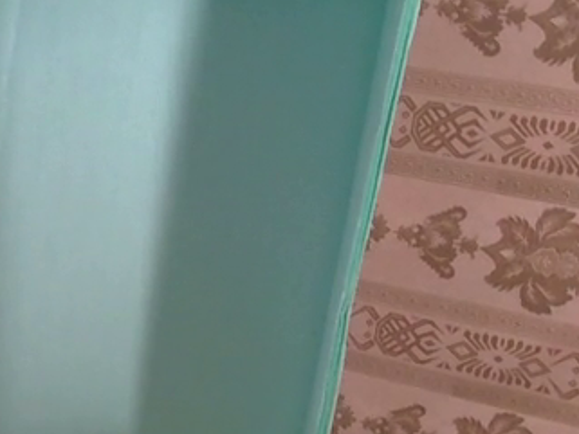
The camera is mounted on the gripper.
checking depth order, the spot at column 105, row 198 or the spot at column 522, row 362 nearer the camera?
The spot at column 105, row 198 sits closer.

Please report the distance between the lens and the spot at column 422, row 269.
46.2 centimeters from the camera.

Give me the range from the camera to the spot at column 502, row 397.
Maybe 46.4 centimeters.

